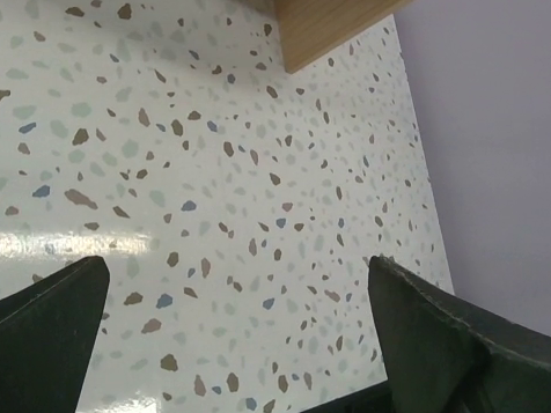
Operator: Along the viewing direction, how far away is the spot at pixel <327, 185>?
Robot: around 650 millimetres
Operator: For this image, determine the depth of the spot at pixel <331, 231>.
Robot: around 631 millimetres
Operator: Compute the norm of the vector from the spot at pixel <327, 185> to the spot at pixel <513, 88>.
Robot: around 419 millimetres
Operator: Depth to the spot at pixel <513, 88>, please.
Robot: around 800 millimetres
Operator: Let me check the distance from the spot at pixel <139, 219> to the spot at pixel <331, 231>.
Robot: around 289 millimetres
